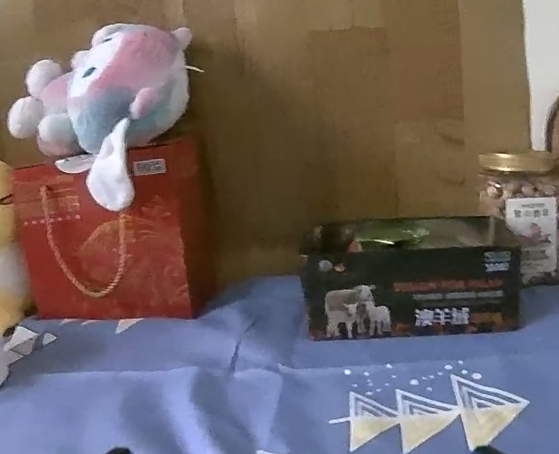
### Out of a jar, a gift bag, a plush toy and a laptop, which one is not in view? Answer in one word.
Laptop

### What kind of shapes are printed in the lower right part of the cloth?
A row of white and cream triangles with striped lines is printed there, with small dots above them.

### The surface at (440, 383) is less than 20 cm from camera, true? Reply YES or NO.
NO

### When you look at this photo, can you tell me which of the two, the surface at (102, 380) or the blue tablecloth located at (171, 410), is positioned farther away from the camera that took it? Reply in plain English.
My answer is the surface at (102, 380).

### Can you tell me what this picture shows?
A pastel plush toy rests on a red gift bag beside a dark open box with animals pictured on it and a gold-lidded jar, all on a blue patterned cloth in front of a brown backdrop.

